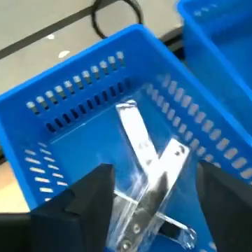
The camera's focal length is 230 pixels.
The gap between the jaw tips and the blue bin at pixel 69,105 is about 8.8 centimetres.
